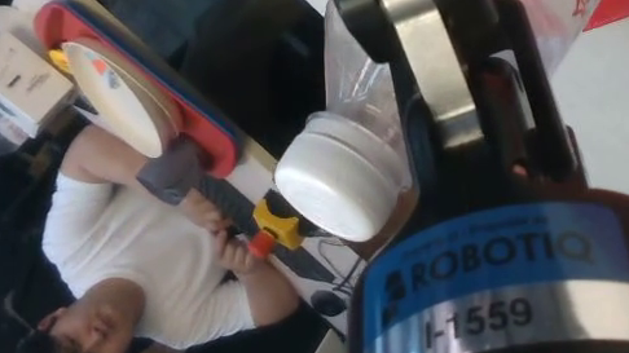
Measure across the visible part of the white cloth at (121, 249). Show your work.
True size ≈ 53.6 cm
Opposite edges: (52, 206), (249, 328)
Size in pixels = √((249 - 52)² + (328 - 206)²) = 232 px
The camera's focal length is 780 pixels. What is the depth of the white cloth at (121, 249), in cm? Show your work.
Depth = focal length × true size / size in pixels = 780 × 53.6 / 232 = 180.2 cm
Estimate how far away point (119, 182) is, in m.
1.688
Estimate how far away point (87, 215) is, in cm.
177.2
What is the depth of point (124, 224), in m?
1.818
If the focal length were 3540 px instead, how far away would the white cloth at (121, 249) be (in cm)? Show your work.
Depth = focal length × true size / size in pixels = 3540 × 53.6 / 232 = 817.9 cm
